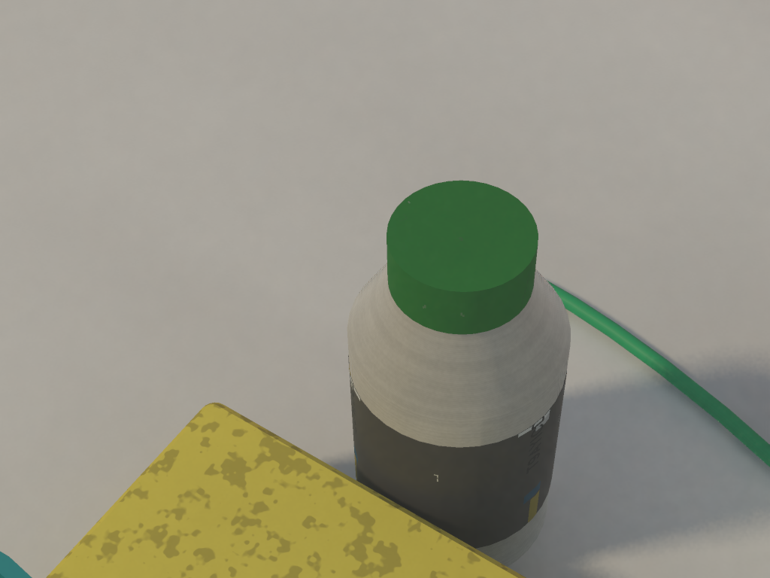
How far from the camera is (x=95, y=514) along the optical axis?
33.6 cm

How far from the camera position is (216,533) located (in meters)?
0.291

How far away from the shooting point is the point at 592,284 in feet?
1.256

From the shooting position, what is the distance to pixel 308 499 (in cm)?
29.6

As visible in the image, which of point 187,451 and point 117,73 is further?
point 117,73

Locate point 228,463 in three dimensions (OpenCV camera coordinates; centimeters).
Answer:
(-3.5, 3.9, 30.3)

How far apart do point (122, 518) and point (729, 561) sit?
14.5 cm

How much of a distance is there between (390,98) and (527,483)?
17.5cm

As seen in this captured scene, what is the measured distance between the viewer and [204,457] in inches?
11.96

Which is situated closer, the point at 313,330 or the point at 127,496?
the point at 127,496

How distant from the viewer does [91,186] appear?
41.2cm

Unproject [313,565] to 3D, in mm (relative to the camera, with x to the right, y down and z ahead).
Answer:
(-15, 59, 286)

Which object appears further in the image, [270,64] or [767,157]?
[270,64]

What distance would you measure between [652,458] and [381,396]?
9.9 centimetres

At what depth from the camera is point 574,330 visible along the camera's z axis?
1.220 ft

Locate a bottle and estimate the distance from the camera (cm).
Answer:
(460, 368), 26.8 cm

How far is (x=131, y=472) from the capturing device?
1.130 ft

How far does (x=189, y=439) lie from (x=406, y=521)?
0.178 feet
